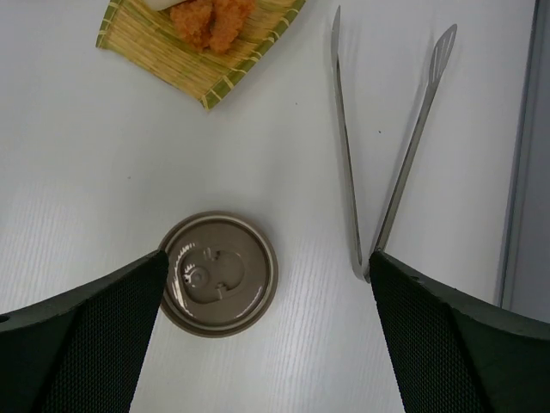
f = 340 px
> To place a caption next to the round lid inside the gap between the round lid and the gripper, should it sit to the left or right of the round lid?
Right
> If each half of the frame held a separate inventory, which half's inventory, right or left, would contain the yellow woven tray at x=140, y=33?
Left
